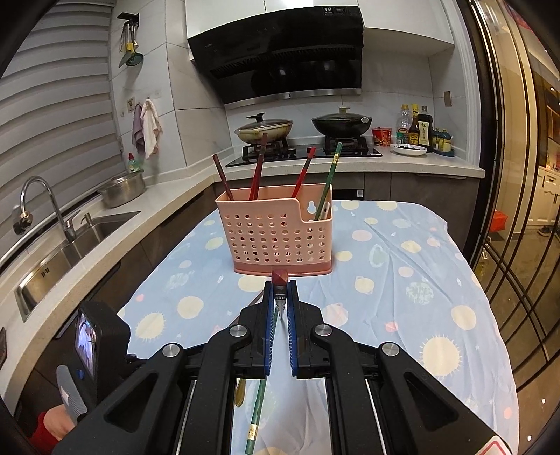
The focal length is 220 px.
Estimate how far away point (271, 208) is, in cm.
32.4
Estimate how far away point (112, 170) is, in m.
0.928
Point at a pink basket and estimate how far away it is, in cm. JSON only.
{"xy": [269, 236], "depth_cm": 35.1}
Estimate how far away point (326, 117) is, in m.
0.980
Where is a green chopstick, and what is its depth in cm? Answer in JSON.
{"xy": [339, 146], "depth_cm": 33.2}
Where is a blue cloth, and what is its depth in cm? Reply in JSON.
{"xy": [401, 283], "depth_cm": 32.5}
